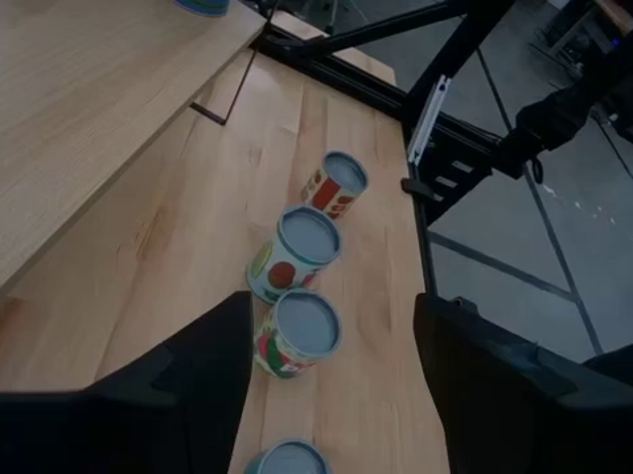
Input: Which of these two is further from the camera: the surface at 533,65, the surface at 328,281?
Output: surface at 533,65
Input: Need the farther of the surface at 520,281 and the surface at 249,97 from the camera.
Output: surface at 520,281
Input: Checking: how far is the surface at 377,167 from my camera right now? (Unit: inches) Digits only.
Output: 26.0
Input: Say the depth of the surface at 11,309. (Unit: inches) Digits only.
Output: 12.3
Input: the depth at the surface at 312,42? (Unit: inches) Digits only.
Output: 27.8
Input: Let me check the distance from the surface at 312,42 to the surface at 520,281. (Unit: inches) Digits only.
Output: 67.9
